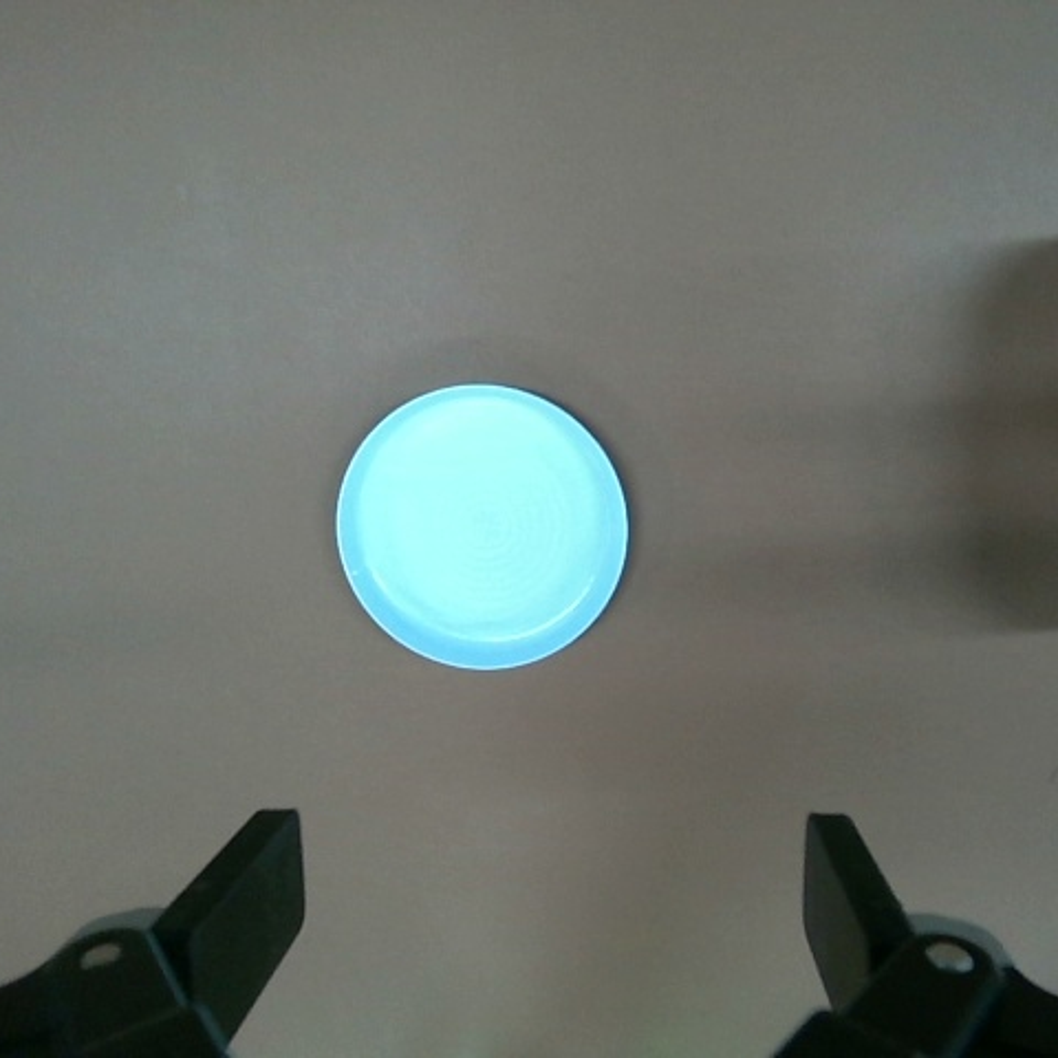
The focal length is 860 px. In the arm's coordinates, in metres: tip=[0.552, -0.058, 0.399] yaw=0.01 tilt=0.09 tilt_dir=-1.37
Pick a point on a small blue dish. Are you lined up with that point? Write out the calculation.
Small blue dish: pixel (479, 519)
Where the gripper would land: (580, 525)
Gap right in the picture ~ -0.066 m
Gap up in the picture ~ 0.006 m
Picture right, in the arm's axes = (cos(yaw), sin(yaw)) = (cos(0.01), sin(0.01)) = (1.000, 0.010)
Picture up, in the arm's axes = (-sin(yaw), cos(yaw)) = (-0.010, 1.000)
Move = gap right * picture right + gap up * picture up = -0.066 * (1.000, 0.010) + 0.006 * (-0.010, 1.000) = (-0.066, 0.005) m
New position = tip + move = (0.552, -0.058) + (-0.066, 0.005) = (0.486, -0.053) m
Distance to move = sqrt((-0.066)**2 + 0.005**2) = 0.066 m
Lined up (within 0.02 m)? 0.066 >= 0.02, so no
